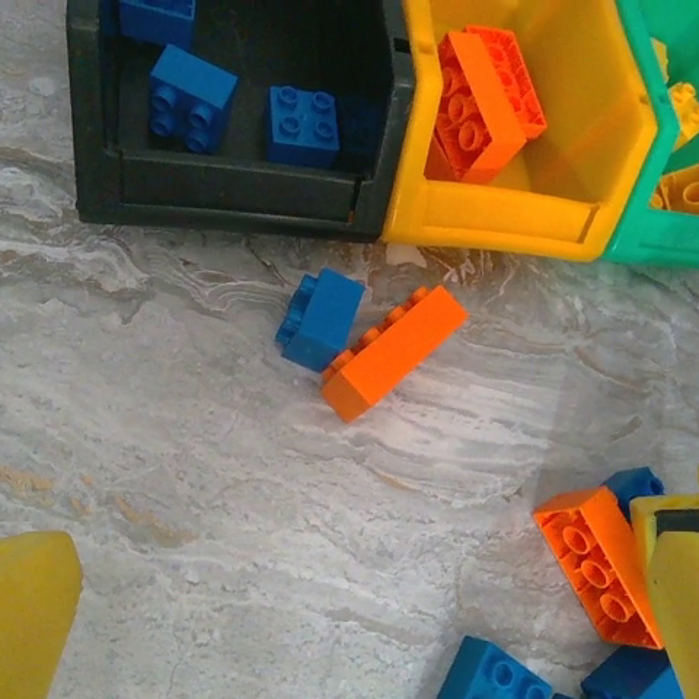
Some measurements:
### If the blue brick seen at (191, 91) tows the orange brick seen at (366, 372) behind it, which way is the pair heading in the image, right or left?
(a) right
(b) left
b

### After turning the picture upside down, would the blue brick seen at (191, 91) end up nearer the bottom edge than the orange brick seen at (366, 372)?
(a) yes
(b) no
a

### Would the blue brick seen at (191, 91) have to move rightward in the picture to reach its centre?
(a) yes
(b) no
a

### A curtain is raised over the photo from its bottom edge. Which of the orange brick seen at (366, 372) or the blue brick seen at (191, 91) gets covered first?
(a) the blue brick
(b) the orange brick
b

